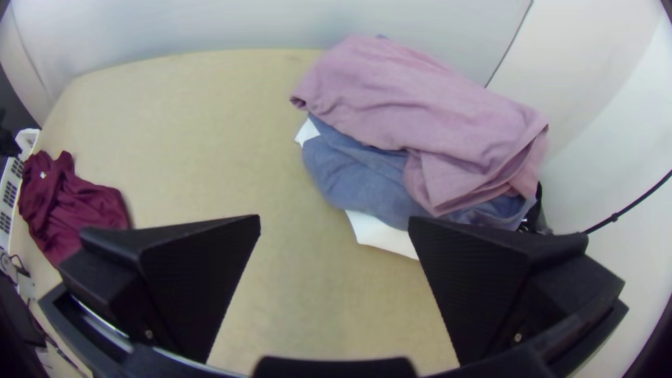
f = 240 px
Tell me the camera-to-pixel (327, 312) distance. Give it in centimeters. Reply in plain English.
The range from the camera to pixel (327, 312) is 24.5 cm.

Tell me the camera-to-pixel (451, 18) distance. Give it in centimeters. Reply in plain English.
The range from the camera to pixel (451, 18) is 47.8 cm.

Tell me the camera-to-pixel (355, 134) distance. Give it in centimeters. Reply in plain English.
The range from the camera to pixel (355, 134) is 25.1 cm.

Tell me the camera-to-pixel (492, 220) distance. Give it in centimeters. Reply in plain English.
The range from the camera to pixel (492, 220) is 17.4 cm.

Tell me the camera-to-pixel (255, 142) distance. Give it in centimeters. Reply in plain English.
The range from the camera to pixel (255, 142) is 35.6 cm.

